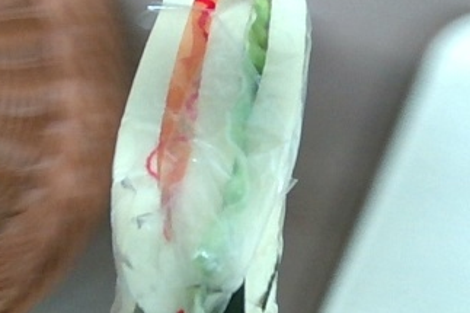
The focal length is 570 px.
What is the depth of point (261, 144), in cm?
13.9
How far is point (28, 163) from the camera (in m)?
0.288
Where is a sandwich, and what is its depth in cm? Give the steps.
Location: (208, 192)
Edge pixels: (110, 196), (283, 220)
Size in pixels = √((283 - 110)² + (220 - 196)²) = 175 px
Actual size ≈ 4.3 cm
Distance from the camera = focal length × actual size / size in pixels = 570 × 4.3 / 175 = 14.0 cm
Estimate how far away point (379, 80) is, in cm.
29.1
